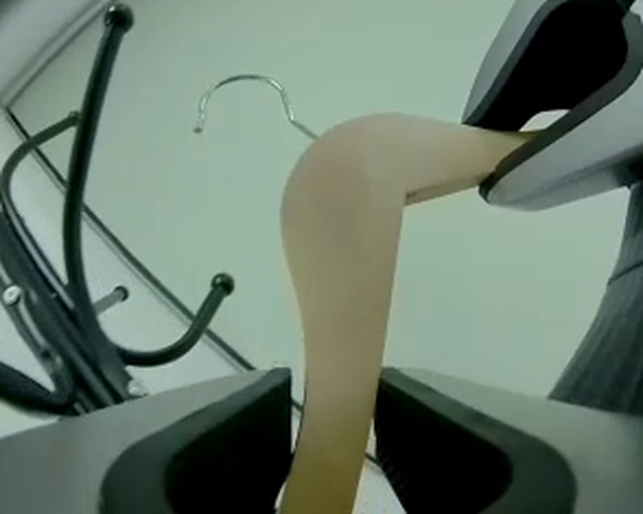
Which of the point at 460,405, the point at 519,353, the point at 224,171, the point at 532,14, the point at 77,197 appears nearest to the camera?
the point at 460,405

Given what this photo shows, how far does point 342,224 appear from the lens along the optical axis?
0.370 feet

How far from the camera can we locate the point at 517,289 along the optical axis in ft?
2.213

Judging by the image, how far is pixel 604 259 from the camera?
26.25 inches

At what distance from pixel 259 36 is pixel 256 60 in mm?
99

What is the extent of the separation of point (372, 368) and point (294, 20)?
1047 mm

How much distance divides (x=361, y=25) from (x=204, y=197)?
67.4cm

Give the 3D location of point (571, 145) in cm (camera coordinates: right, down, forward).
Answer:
(8.9, -3.7, 9.4)

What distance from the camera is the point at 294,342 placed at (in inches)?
26.64

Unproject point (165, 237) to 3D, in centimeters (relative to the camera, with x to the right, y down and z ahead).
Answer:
(-36.3, -3.9, 72.8)

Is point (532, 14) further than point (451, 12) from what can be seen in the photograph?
No

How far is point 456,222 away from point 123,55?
1111 mm

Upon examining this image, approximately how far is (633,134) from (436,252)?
0.642 metres

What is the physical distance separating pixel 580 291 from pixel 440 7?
0.920 m

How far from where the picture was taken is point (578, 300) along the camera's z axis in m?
0.659

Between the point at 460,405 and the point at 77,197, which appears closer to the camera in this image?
the point at 460,405

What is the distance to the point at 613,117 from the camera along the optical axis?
0.079m

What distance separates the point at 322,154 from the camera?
121mm

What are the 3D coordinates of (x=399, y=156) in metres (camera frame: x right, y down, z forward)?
(0.031, -0.039, 0.124)

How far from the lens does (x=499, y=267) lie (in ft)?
2.246

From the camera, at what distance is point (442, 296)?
26.88 inches

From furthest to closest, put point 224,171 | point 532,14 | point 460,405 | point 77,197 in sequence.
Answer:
1. point 224,171
2. point 77,197
3. point 532,14
4. point 460,405

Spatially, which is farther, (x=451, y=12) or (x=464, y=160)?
(x=451, y=12)
